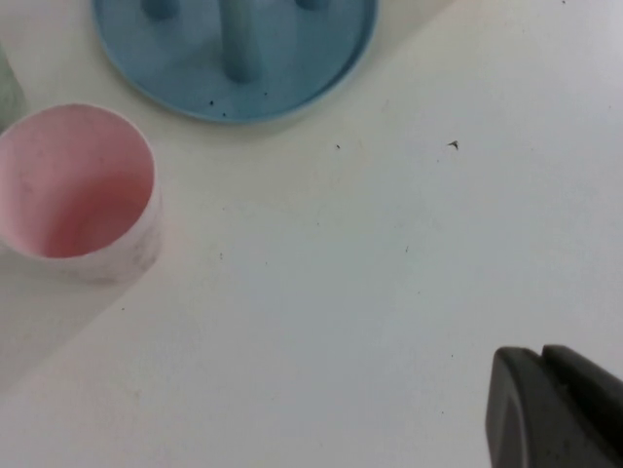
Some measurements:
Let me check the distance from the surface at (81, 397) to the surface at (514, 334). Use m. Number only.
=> 0.245
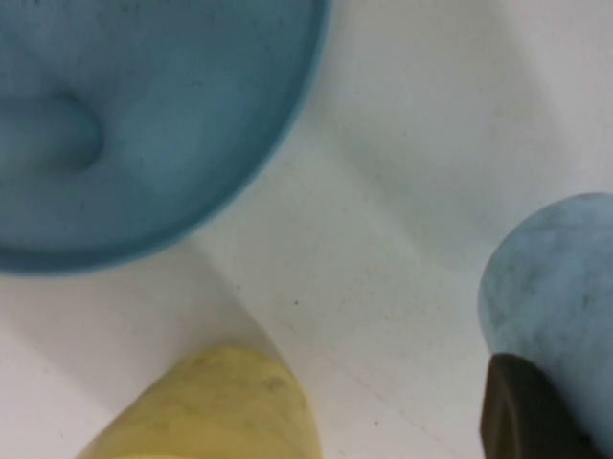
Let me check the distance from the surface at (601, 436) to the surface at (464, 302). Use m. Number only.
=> 0.119
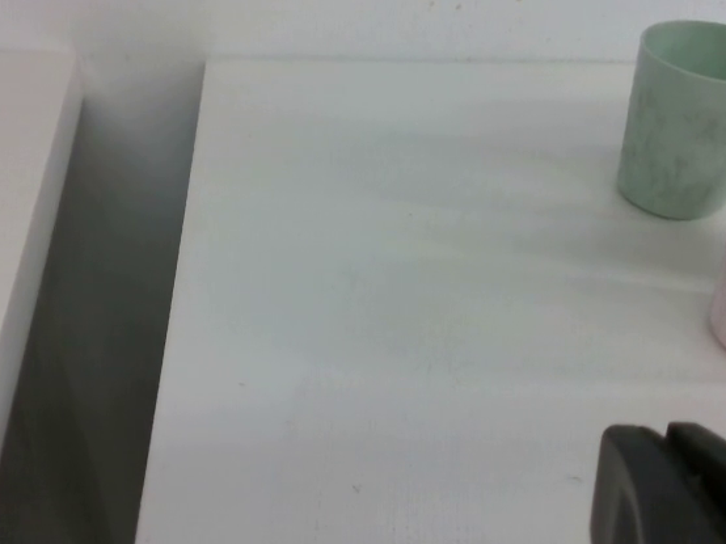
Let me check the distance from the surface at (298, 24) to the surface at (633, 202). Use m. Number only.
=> 0.265
